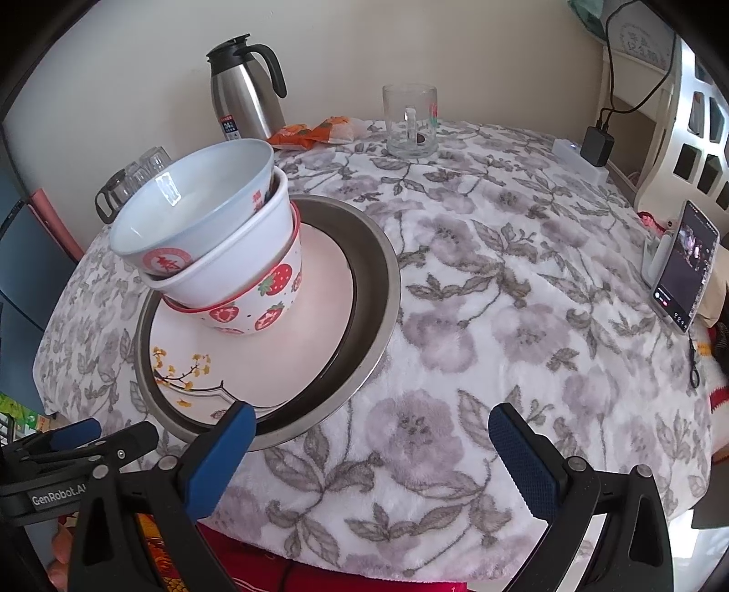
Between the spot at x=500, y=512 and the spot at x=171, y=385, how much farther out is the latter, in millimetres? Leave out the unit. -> 25
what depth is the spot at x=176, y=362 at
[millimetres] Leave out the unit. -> 191
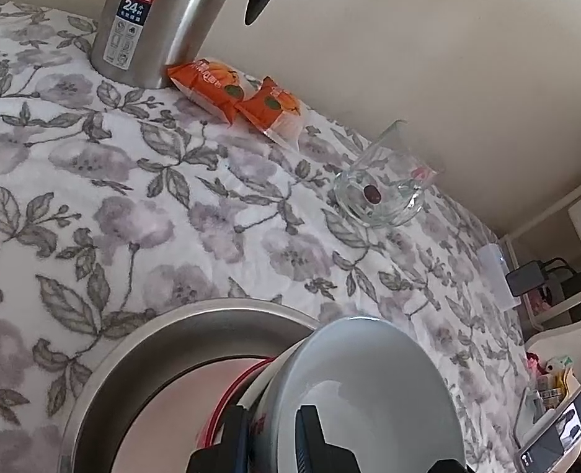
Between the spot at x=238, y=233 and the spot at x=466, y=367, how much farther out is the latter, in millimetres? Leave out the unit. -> 81
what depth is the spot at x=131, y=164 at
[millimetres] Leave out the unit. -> 321
